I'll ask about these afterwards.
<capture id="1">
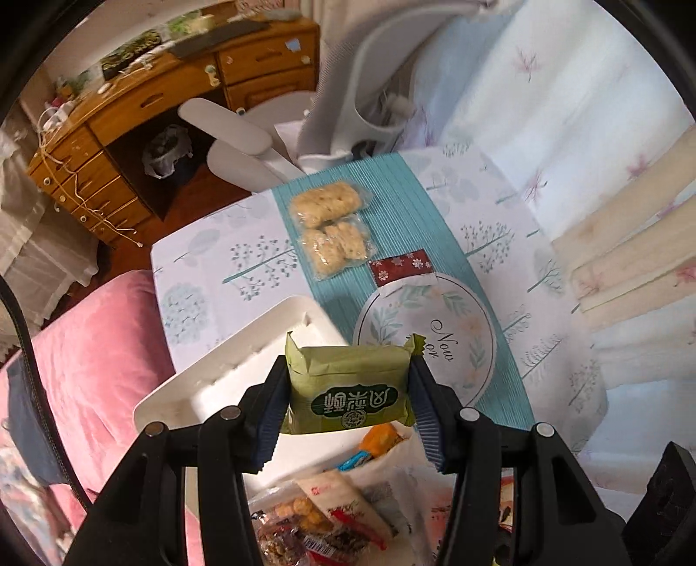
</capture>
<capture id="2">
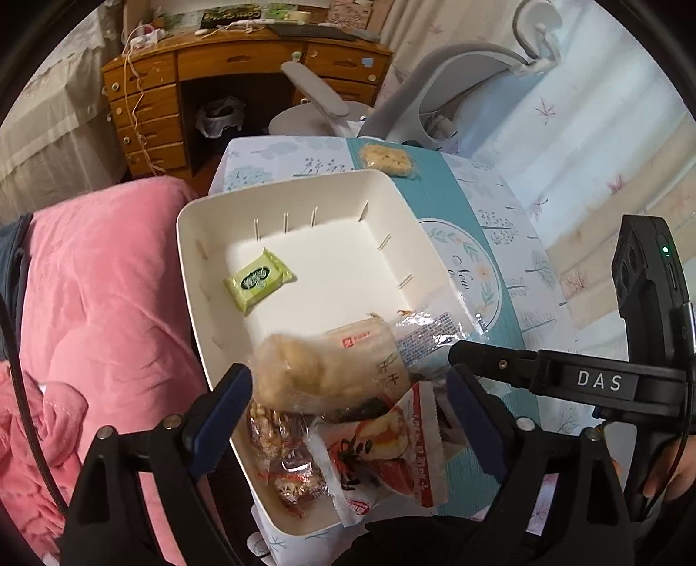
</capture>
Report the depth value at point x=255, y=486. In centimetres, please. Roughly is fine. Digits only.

15

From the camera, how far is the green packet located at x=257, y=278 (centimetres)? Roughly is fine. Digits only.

29

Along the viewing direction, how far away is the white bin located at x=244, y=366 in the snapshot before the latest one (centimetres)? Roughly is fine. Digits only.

30

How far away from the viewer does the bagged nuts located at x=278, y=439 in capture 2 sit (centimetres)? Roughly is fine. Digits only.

18

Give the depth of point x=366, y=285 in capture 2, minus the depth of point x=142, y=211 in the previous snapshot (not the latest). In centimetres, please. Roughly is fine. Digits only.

-59

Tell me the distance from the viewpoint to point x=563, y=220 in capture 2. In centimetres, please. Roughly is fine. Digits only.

44

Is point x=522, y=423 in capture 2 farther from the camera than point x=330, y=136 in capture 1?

no

